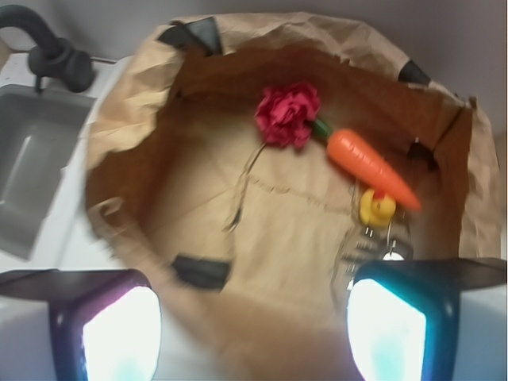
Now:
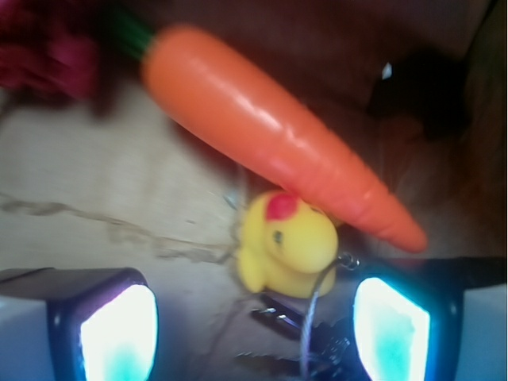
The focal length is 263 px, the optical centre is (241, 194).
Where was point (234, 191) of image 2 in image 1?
[351, 186]
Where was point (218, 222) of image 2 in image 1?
[345, 197]
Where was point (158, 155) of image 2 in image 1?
[321, 170]
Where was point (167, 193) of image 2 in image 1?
[326, 185]
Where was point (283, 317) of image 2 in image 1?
[370, 232]
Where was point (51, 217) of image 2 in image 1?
[285, 191]
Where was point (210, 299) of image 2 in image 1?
[343, 224]
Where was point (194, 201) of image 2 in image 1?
[336, 189]
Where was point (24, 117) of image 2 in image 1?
[268, 151]
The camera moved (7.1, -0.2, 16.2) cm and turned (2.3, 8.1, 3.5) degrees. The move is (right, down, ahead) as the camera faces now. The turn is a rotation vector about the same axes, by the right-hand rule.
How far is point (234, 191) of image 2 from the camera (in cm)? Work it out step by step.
Same point in image 1: (351, 186)
Lens distortion: small
Corrected for the turn = (351, 186) rotated by (-2.3, -8.1, -3.5) degrees = (309, 191)
Shift in x = 309 − 234 = 75 px
Pixels from centre = 309 − 241 = 68 px
Depth = (focal length × move right − pixels from centre × move ahead) ÷ shift = (263 × 7.1 − 68 × 16.2) ÷ 75 = (1867.3 − 1101.6) ÷ 75 = 765.7 ÷ 75 = 10.2 cm
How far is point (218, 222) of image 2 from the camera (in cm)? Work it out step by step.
Same point in image 1: (345, 197)
Lens distortion: small
Corrected for the turn = (345, 197) rotated by (-2.3, -8.1, -3.5) degrees = (304, 202)
Shift in x = 304 − 218 = 86 px
Pixels from centre = 304 − 241 = 63 px
Depth = (focal length × move right − pixels from centre × move ahead) ÷ shift = (263 × 7.1 − 63 × 16.2) ÷ 86 = (1867.3 − 1020.6) ÷ 86 = 846.7 ÷ 86 = 9.8 cm
